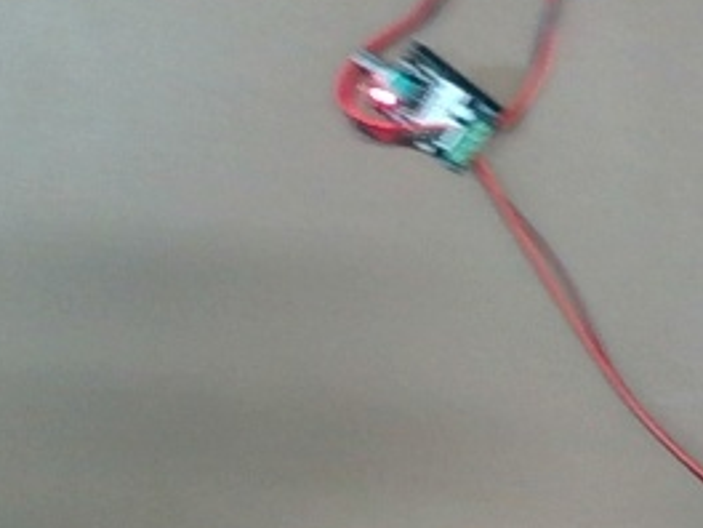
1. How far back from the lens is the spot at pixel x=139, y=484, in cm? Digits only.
49.2
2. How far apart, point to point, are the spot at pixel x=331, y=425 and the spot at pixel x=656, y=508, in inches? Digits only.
5.9
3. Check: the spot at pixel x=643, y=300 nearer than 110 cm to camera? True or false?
True
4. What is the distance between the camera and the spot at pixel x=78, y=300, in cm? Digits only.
49.0
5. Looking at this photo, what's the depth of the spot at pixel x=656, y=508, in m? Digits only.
0.448
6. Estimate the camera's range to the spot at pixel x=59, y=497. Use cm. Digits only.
49.9
